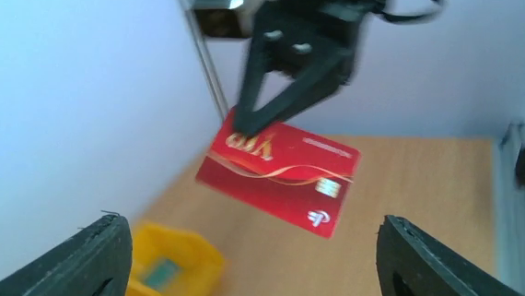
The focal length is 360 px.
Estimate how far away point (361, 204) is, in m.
0.66
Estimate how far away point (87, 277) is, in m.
0.08
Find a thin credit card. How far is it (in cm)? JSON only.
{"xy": [289, 171], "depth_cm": 21.2}
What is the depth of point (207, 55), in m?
1.03
